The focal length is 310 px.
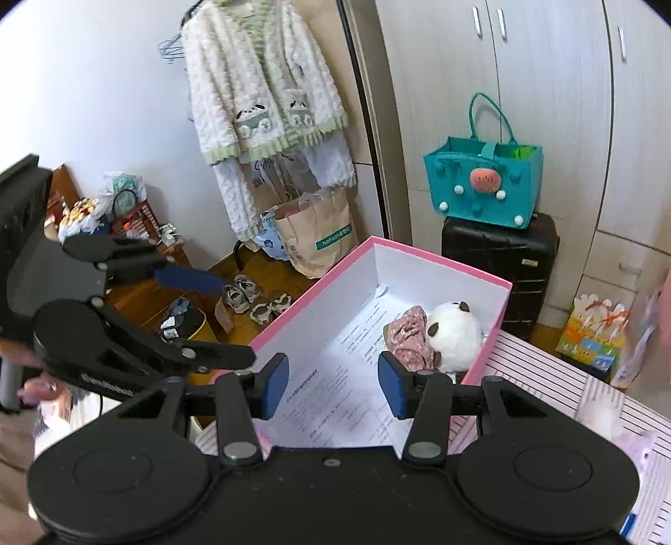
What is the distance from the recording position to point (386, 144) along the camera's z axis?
1176 millimetres

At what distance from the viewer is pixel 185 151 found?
137.8 cm

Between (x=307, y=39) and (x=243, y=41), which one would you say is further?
(x=307, y=39)

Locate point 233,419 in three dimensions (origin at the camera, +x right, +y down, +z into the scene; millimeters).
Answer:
(-24, 31, 69)

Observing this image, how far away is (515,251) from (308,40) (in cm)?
100.6

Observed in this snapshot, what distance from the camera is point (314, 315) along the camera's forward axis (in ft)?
1.298

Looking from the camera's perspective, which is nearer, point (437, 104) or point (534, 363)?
point (534, 363)

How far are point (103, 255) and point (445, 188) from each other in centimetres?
83.9

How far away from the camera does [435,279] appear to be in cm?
39.5

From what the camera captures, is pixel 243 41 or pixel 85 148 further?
pixel 85 148

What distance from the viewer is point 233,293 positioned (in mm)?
1613

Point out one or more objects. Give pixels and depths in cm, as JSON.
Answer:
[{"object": "brown paper bag", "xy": [318, 239], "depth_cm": 130.4}]

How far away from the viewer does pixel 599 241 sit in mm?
732

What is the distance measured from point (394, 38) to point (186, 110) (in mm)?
1090

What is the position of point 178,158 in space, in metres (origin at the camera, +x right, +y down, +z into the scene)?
(-0.786, -0.676, 1.370)

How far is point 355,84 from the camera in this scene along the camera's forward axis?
1.022m

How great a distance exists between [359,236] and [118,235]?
1.192 m

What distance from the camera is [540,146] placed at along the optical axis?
0.674 m
